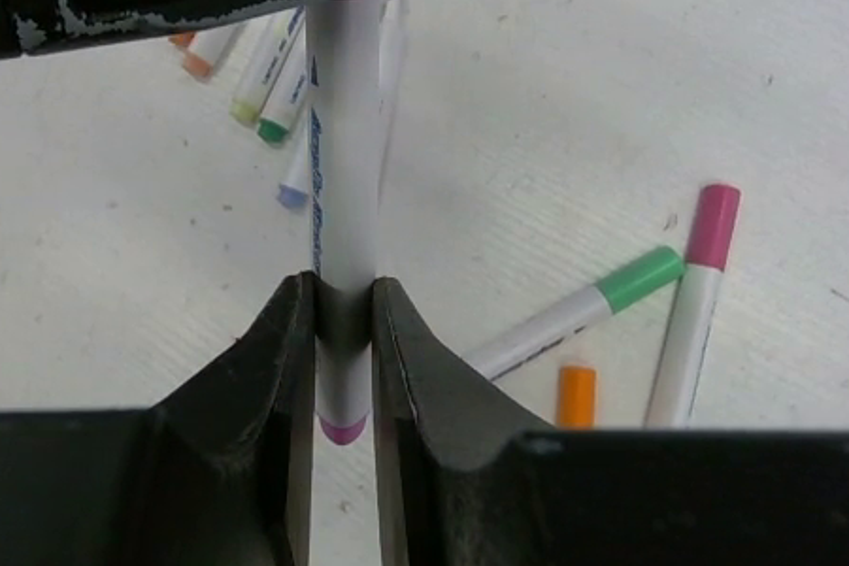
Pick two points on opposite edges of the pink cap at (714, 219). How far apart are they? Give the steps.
Real size ~ 2.9 cm
Edge pixels: (704, 265), (722, 186)
Size in pixels = sqrt((722 - 704)**2 + (265 - 186)**2) = 81 px
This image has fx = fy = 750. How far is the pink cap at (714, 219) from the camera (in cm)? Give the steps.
Depth = focal length * real size / size in pixels = 750 * 2.9 / 81 = 26.9 cm
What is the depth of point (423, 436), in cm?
7.1
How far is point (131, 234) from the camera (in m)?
0.31
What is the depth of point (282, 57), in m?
0.30
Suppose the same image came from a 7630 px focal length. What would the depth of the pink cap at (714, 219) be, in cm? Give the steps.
Depth = focal length * real size / size in pixels = 7630 * 2.9 / 81 = 273.2 cm
